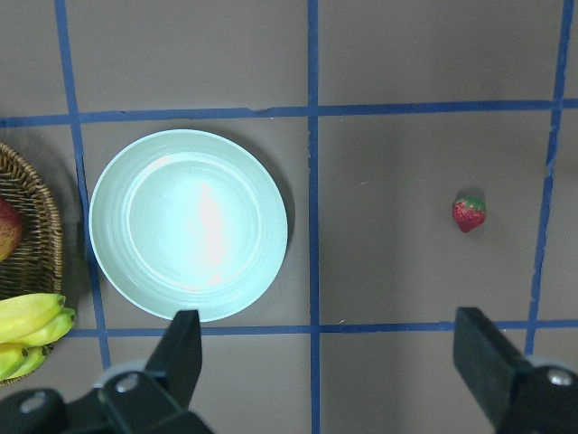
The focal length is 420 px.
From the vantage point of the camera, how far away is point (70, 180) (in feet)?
1.429

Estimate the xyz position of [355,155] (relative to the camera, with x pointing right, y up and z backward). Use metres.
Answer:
(0.060, 0.061, -0.426)

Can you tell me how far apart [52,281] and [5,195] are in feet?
0.337

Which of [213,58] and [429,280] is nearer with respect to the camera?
[213,58]

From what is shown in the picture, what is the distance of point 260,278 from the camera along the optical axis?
434 millimetres

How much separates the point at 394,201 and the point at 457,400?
25.0 cm

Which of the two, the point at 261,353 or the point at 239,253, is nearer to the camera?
the point at 239,253

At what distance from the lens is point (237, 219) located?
1.423 feet

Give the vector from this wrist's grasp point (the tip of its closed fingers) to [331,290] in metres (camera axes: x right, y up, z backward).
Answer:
(0.027, -0.043, -0.299)

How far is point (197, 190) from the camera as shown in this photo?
0.428 meters

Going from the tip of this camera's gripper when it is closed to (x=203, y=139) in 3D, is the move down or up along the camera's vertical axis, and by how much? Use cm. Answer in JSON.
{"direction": "up", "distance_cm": 11.1}

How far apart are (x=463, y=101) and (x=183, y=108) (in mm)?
275

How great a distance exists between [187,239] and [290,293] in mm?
124

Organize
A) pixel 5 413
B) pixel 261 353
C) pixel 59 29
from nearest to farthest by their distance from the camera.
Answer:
pixel 5 413, pixel 59 29, pixel 261 353

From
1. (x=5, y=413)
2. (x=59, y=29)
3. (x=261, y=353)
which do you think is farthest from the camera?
(x=261, y=353)

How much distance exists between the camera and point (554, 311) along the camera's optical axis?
46.1cm

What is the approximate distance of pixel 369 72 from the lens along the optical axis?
0.408m

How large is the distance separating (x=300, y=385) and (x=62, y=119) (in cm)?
38.2

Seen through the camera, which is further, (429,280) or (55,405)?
(429,280)

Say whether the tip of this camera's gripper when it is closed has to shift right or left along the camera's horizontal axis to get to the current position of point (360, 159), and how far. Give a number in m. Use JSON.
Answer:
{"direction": "right", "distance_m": 0.054}

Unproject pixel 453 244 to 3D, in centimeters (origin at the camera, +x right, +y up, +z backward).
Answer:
(16.6, -3.1, -44.5)

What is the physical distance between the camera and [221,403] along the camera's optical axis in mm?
492

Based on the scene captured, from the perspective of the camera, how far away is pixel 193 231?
0.438m

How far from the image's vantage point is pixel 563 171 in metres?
0.427

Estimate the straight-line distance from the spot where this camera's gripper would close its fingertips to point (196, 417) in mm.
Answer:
84

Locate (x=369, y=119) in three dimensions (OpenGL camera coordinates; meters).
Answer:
(0.073, 0.095, -0.418)
